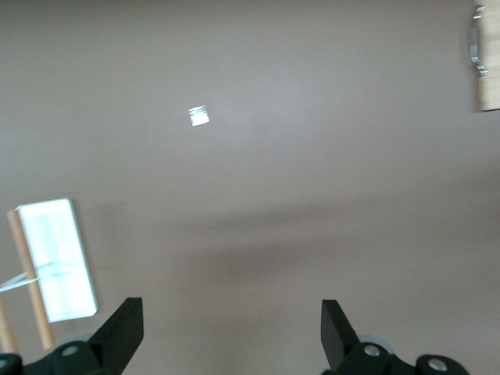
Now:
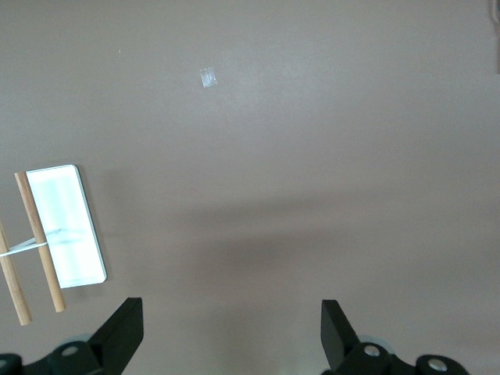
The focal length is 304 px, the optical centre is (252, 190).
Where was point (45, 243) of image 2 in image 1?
[36, 279]
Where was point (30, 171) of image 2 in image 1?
[25, 205]
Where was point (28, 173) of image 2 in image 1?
[22, 207]
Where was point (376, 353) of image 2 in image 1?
on the gripper
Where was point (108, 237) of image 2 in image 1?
[100, 269]
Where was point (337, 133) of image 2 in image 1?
[324, 169]
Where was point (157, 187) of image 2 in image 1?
[149, 221]
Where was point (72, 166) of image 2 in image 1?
[66, 200]
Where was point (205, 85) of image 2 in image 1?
[196, 123]
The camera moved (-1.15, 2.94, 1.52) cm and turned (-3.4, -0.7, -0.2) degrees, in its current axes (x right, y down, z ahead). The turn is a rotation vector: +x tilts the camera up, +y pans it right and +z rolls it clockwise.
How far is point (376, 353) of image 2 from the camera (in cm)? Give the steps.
In image 1: it moves with the camera, so can't triangulate
Depth by eye ~ 10.2 cm
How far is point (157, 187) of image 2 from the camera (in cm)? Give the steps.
In image 1: (149, 221)
Lens distortion: small
With the camera's turn undone = (149, 221) rotated by (3.4, 0.7, 0.2) degrees = (153, 202)
Disparity in y = 202 - 187 = 15 px
Pixels from centre = 202 - 190 = 12 px
Depth = (focal length * move down - pixels from centre * move ahead) / disparity = (304 * 2.94 - 12 * 1.52) / 15 = (893.76 - 18.24) / 15 = 875.52 / 15 = 58.4 cm
